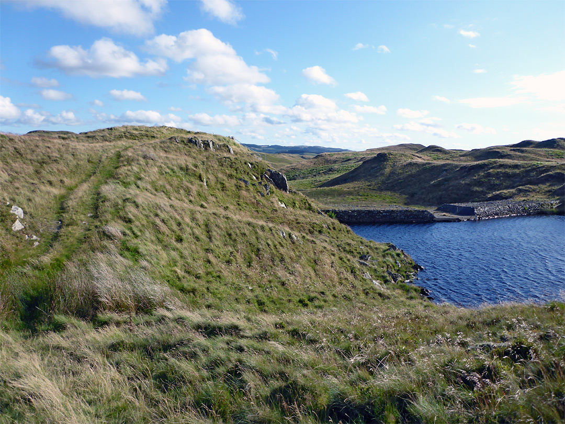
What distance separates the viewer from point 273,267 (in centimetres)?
2114

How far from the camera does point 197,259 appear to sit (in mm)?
17594

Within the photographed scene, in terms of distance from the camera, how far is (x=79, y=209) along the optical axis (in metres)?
17.8

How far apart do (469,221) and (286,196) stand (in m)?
40.9

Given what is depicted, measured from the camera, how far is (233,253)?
816 inches

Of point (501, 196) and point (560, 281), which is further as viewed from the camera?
point (501, 196)

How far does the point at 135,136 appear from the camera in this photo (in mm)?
49031

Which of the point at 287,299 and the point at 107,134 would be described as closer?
the point at 287,299

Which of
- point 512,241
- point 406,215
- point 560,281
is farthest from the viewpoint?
point 406,215

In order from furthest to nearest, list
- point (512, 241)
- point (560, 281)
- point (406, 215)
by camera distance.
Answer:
point (406, 215), point (512, 241), point (560, 281)

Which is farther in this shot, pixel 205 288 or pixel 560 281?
pixel 560 281

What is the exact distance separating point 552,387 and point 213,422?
5.55 metres

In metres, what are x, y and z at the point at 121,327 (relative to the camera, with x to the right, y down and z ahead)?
(-4.77, 3.43, 8.70)

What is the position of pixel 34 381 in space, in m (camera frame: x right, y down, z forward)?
(-4.69, 3.21, 5.56)

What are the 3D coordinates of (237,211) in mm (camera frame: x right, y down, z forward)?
(-4645, -27, 30125)

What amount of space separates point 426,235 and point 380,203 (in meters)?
29.9

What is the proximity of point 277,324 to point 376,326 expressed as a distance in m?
3.24

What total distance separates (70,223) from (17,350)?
10601 mm

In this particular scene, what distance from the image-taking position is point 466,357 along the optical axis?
6.37 meters

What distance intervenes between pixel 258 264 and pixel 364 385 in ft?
50.6

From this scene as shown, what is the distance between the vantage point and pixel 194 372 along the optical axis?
638 centimetres

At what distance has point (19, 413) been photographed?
5.14 meters

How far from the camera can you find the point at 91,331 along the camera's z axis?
8.34 metres
